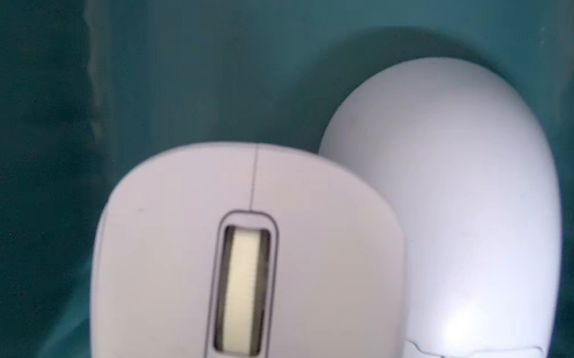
Judge whether the surface at 485,24 lies more than 20 centimeters away from the camera.
Answer: No.
which is deeper the lilac mouse at pixel 246,336 or the surface at 526,197
Answer: The surface at 526,197.
Find the distance between the surface at 453,145 and the camera. In centimeters, please. Roughly is fine.
Answer: 9 centimeters.
What distance separates the surface at 113,9 from the camera (centimeters)? Roughly is fine.
Answer: 11 centimeters.
